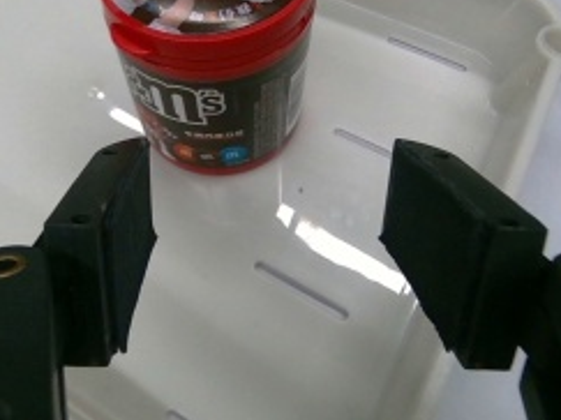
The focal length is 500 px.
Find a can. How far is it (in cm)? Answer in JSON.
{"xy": [218, 45], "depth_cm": 12.9}
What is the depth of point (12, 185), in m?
0.195
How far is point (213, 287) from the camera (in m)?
0.172
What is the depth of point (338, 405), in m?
0.153
